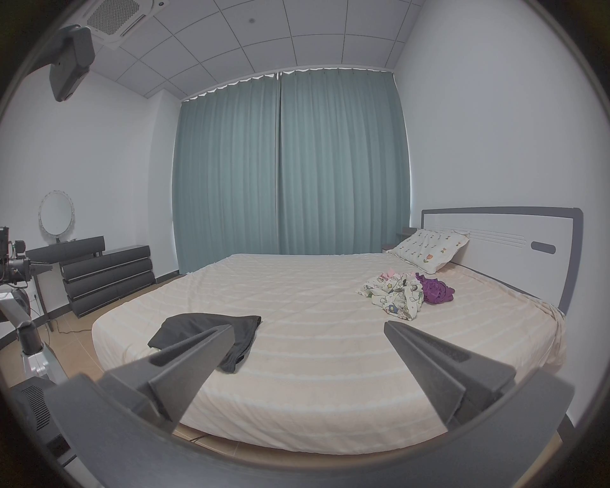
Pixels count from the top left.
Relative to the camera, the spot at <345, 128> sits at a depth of 1.72 m.
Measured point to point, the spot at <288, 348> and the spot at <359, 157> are 2.01 m apart.
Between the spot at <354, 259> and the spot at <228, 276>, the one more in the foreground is the spot at <228, 276>.
